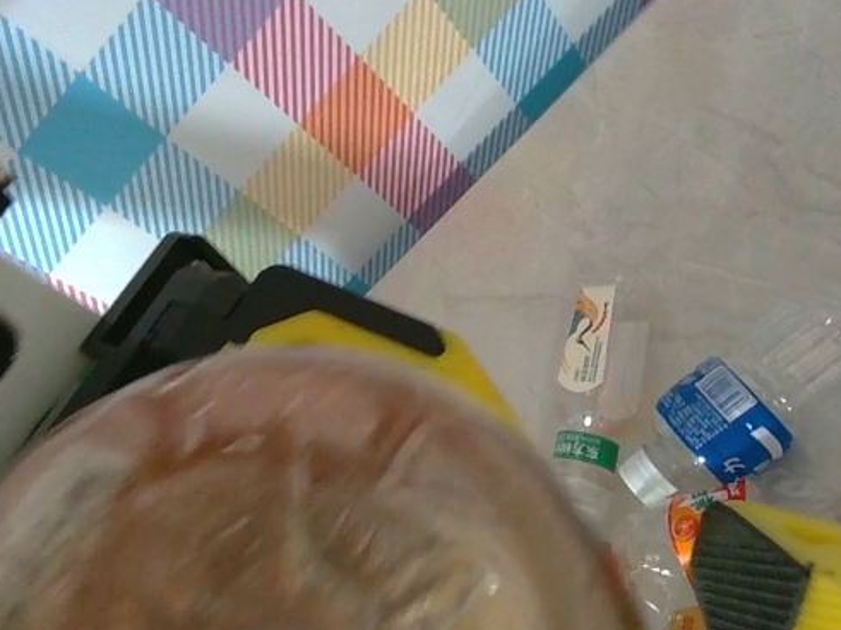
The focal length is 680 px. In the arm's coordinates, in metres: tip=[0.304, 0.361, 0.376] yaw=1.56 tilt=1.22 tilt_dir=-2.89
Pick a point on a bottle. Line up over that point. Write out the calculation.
Bottle: pixel (728, 420)
Spot straight below the gripper: below the image
Gap right in the image ≈ 0.007 m
Gap up in the image ≈ 0.141 m
Image right, in the arm's axes = (cos(yaw), sin(yaw)) = (cos(1.56), sin(1.56)) = (0.011, 1.000)
Image up, in the arm's axes = (-sin(yaw), cos(yaw)) = (-1.000, 0.011)
Move = gap right · image right + gap up · image up = 0.007 · (0.011, 1.000) + 0.141 · (-1.000, 0.011) = (-0.141, 0.009) m
New position = tip + move = (0.304, 0.361) + (-0.141, 0.009) = (0.163, 0.370) m
Length of the move = √((-0.141)² + 0.009²) = 0.141 m
Lined up already (within 0.02 m)? 0.141 ≥ 0.02, so no
